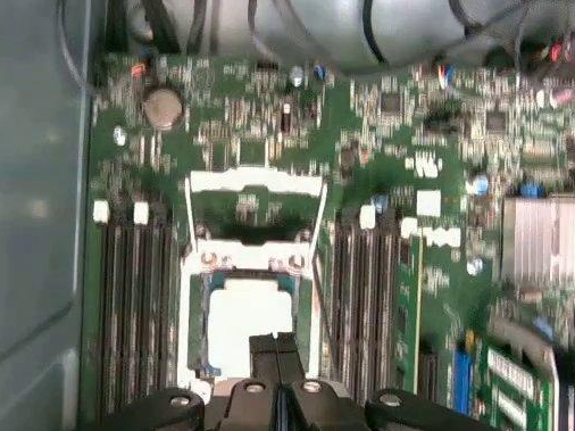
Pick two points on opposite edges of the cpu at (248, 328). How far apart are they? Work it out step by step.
Actual size: about 4.4 cm
Edge pixels: (207, 328), (292, 328)
Size in pixels = 292 - 207 = 85 px
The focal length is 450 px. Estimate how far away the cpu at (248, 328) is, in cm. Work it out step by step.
Distance = focal length * actual size / size in pixels = 450 * 4.4 / 85 = 23.3 cm
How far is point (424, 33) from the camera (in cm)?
26.0
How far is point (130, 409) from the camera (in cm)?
9.4
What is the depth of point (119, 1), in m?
0.261
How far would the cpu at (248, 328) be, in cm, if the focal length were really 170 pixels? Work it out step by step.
Distance = focal length * actual size / size in pixels = 170 * 4.4 / 85 = 8.8 cm
